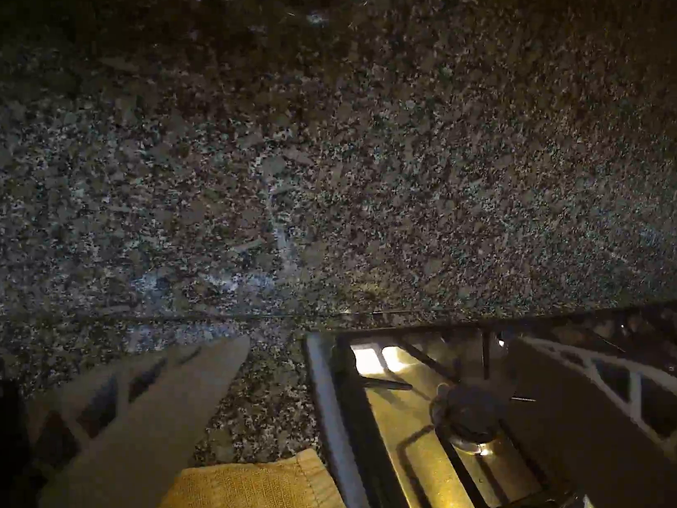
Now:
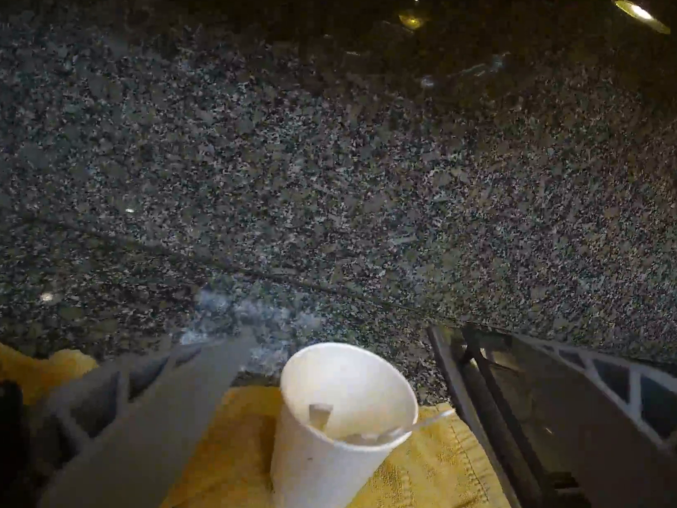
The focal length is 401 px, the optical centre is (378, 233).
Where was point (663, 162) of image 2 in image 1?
[560, 91]
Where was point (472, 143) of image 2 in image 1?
[302, 113]
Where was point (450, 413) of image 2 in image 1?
[312, 463]
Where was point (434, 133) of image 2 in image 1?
[245, 110]
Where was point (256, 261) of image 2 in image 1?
[76, 306]
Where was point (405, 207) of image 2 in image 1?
[237, 208]
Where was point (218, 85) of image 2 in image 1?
out of view
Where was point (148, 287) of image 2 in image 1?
out of view
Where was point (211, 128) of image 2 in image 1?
out of view
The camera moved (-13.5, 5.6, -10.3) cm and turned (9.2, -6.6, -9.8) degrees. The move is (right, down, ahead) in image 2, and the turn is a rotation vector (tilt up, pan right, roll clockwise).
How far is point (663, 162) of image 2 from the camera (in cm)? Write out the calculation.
In image 1: (560, 91)
Lens distortion: too large to triangulate
Depth ≈ 57.6 cm
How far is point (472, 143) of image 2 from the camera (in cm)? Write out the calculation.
In image 1: (302, 113)
Lens distortion: small
Corrected for the turn = (302, 113) rotated by (-9.2, 6.6, 9.8) degrees = (366, 175)
Disparity in x = 366 - 472 = -106 px
Pixels from centre = 366 - 378 = -12 px
Depth = (focal length * move right - pixels from centre * move ahead) / disparity = (401 * (-13.5) - (-12) * (-10.3)) / (-106) = (-5413.5 - 123.6) / (-106) = -5537.1 / (-106) = 52.2 cm
